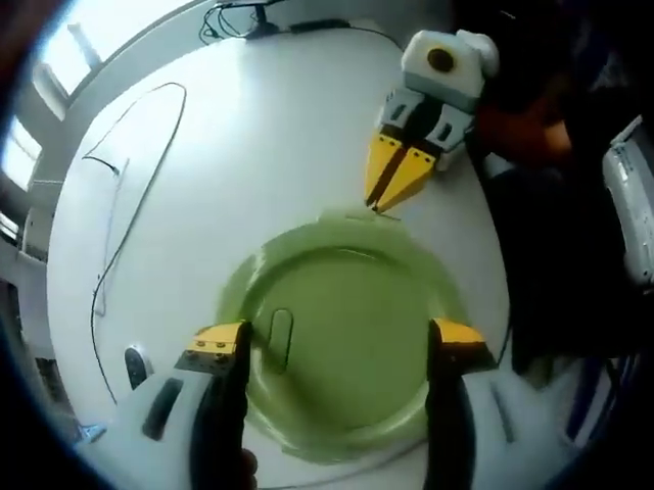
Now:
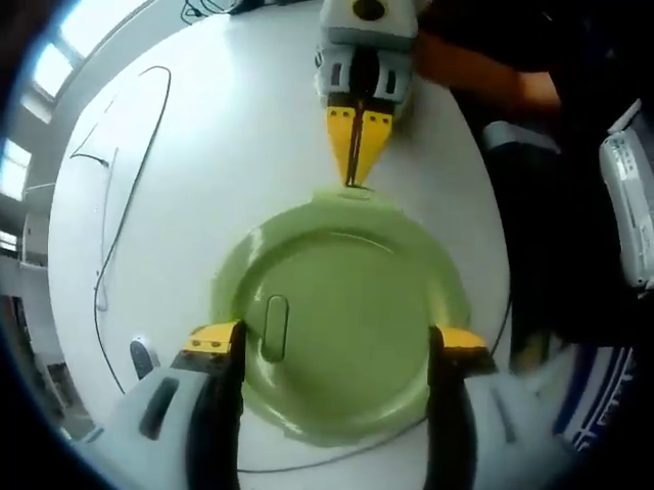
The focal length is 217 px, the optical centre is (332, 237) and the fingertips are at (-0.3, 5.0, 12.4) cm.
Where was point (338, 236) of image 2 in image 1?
[346, 253]
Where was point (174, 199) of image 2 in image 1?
[183, 213]
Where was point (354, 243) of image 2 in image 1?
[361, 260]
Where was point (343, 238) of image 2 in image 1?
[351, 255]
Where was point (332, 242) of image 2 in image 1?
[340, 259]
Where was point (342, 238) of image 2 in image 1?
[350, 255]
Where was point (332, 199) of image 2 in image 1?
[339, 218]
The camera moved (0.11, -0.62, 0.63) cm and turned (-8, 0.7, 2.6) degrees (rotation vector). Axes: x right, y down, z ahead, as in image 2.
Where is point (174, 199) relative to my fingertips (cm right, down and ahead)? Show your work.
Match in image 1: (183, 213)
Lens distortion: too large to triangulate
Depth by eye ≈ 20.7 cm
Right of the camera ≈ -19.2 cm
Down from the camera ≈ -4.6 cm
From the fingertips = (right, down, depth) - fingertips = (-19.2, -4.6, 20.7) - (-0.3, 5.0, 12.4) = (-18.9, -9.6, 8.3) cm
Would the fingertips close on that exact spot? no
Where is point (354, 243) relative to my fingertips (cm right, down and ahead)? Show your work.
Match in image 1: (361, 260)
Lens distortion: too large to triangulate
Depth by eye ≈ 13.1 cm
Right of the camera = (x - centre x) × depth / focal length = (354 - 332) × 13.1 / 217 = 1.3 cm
Down from the camera = (y - centre y) × depth / focal length = (243 - 237) × 13.1 / 217 = 0.4 cm
From the fingertips = (right, down, depth) - fingertips = (1.3, 0.4, 13.1) - (-0.3, 5.0, 12.4) = (1.6, -4.6, 0.7) cm
Would the fingertips close on that exact spot? no
